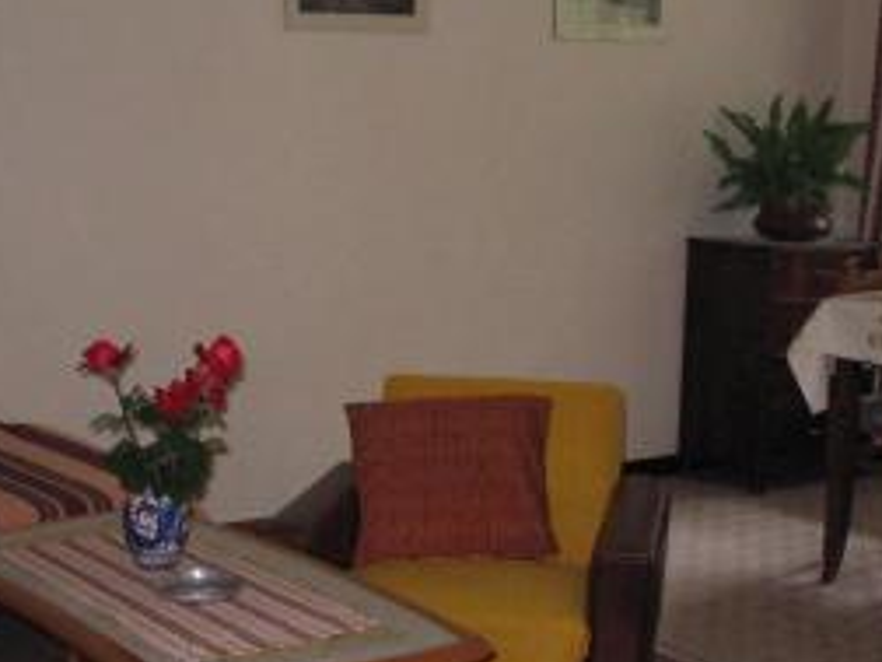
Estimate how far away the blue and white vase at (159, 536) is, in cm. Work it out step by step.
Edge pixels: (154, 494), (154, 570)
True size ≈ 13.4 cm
Size in the image = 570 - 494 = 76 px
Focal length ≈ 1620 px
Distance from the camera = focal length * true size / size in the image = 1620 * 13.4 / 76 = 285.6 cm
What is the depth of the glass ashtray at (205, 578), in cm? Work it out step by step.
Edge pixels: (162, 576), (240, 586)
True size ≈ 13.6 cm
Size in the image = sqrt((240 - 162)^2 + (586 - 576)^2) = 79 px
Distance from the camera = focal length * true size / size in the image = 1620 * 13.6 / 79 = 278.9 cm
